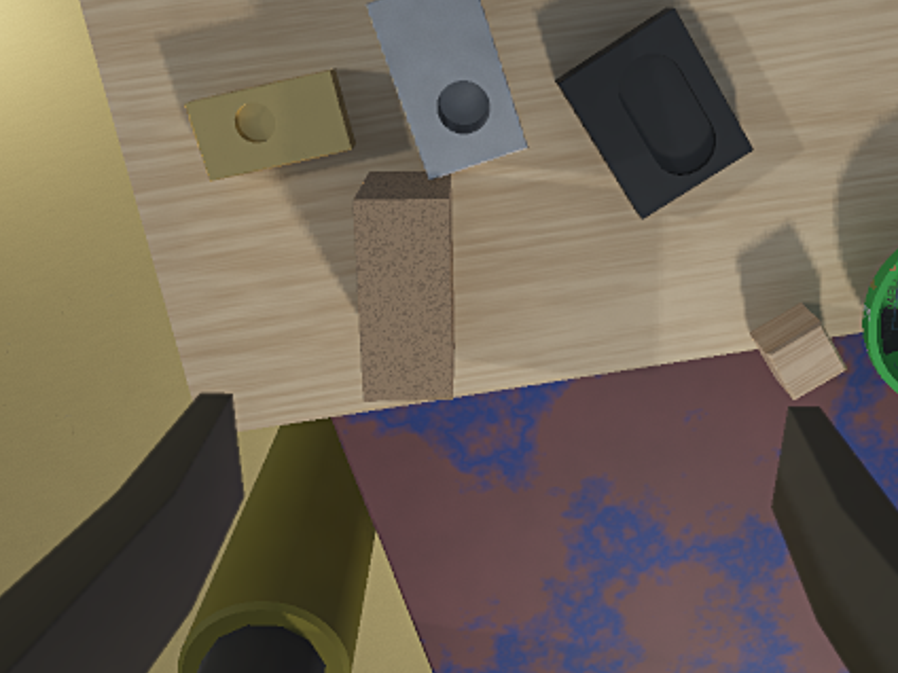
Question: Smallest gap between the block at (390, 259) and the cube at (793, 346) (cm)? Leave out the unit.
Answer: 15

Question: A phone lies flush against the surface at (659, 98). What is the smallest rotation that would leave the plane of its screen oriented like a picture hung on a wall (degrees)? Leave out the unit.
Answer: 90

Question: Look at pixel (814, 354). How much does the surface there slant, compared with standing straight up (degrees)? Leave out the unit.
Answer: 90

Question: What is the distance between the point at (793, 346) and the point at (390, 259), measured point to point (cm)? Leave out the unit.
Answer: 20

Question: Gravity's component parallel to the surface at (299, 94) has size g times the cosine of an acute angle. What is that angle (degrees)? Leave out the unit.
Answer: 90

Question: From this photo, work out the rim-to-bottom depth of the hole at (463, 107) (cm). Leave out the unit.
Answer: 3

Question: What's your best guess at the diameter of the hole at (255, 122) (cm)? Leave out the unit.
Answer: 2

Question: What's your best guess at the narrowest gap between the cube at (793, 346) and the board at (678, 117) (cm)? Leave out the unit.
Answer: 9

